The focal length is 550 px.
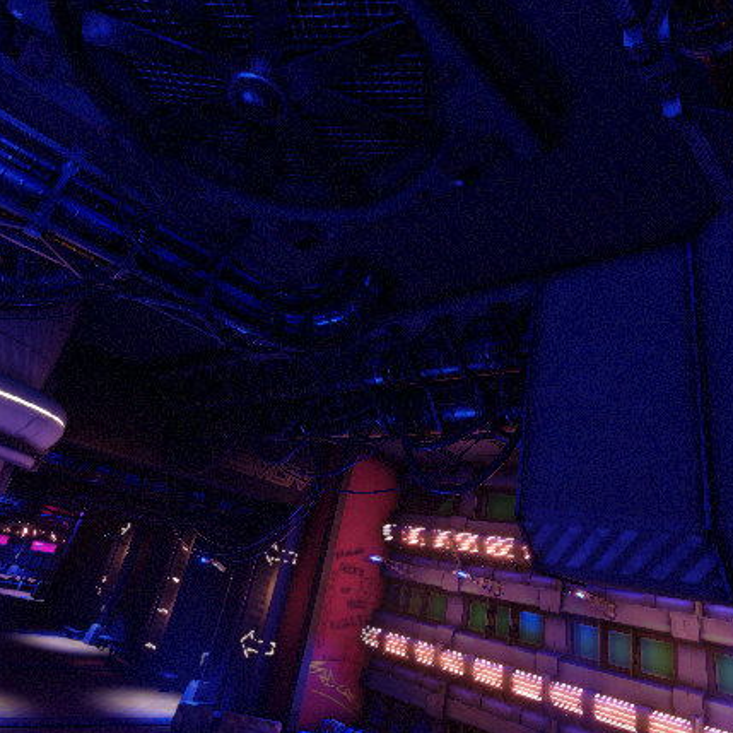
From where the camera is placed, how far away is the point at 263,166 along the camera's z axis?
313 inches

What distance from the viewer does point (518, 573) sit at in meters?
24.7

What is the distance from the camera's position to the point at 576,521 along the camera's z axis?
8511mm

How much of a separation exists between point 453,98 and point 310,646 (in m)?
25.8

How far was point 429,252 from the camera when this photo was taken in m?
10.7

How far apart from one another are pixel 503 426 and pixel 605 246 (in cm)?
543

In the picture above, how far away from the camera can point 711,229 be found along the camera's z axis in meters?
7.97

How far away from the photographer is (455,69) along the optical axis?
17.1 ft

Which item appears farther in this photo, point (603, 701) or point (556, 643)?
point (556, 643)

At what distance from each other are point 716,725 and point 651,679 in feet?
7.55

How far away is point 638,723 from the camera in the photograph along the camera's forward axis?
18.9 metres

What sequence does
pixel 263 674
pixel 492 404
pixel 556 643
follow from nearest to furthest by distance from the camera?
pixel 492 404 → pixel 556 643 → pixel 263 674

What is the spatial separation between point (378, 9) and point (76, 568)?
52041mm

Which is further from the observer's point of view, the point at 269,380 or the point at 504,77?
the point at 269,380

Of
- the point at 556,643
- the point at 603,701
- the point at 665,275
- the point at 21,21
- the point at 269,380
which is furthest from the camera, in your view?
the point at 556,643

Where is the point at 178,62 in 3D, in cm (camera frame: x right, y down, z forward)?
(-230, -375, 642)

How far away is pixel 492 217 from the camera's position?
30.3ft

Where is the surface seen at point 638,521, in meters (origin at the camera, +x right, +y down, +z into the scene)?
(3.84, 2.14, 7.83)

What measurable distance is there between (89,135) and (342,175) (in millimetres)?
5220

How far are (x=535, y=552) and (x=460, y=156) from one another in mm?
6531

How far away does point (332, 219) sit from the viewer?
8.33m

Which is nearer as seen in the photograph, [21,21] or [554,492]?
[21,21]

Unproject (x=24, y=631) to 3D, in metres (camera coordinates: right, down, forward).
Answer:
(-20.68, 15.76, 36.99)
